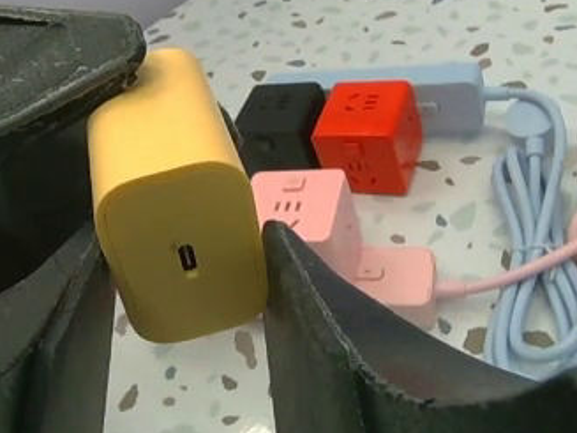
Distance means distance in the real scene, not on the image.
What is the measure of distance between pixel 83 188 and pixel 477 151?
40.3cm

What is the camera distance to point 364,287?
0.431m

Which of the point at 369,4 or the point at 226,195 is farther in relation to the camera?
the point at 369,4

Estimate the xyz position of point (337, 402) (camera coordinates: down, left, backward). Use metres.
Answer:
(0.018, -0.005, -0.072)

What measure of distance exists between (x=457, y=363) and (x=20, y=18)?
0.347 ft

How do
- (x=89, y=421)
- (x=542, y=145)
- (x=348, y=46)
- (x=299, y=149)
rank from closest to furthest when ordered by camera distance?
(x=89, y=421)
(x=542, y=145)
(x=299, y=149)
(x=348, y=46)

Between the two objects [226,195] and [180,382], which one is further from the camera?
[180,382]

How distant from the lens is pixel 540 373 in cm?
38.6

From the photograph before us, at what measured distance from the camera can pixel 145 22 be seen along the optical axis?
866mm

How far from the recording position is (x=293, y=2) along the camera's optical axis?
76.0 centimetres

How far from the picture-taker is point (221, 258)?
4.94 inches

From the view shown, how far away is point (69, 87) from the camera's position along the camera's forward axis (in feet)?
0.406

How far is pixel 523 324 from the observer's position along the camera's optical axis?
41.1 cm

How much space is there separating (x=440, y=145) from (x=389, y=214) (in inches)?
3.02

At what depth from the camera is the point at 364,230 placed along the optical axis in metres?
0.502

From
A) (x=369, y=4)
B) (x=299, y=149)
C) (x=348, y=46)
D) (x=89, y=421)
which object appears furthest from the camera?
(x=369, y=4)

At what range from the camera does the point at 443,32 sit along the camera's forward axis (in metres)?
0.644

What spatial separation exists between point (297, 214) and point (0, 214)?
23.2 centimetres

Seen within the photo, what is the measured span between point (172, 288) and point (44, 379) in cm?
4.9

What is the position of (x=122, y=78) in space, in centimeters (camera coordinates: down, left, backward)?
(-2.6, 3.1, -12.7)

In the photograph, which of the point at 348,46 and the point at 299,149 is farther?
the point at 348,46

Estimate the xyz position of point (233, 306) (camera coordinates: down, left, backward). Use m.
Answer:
(0.017, 0.011, -0.133)
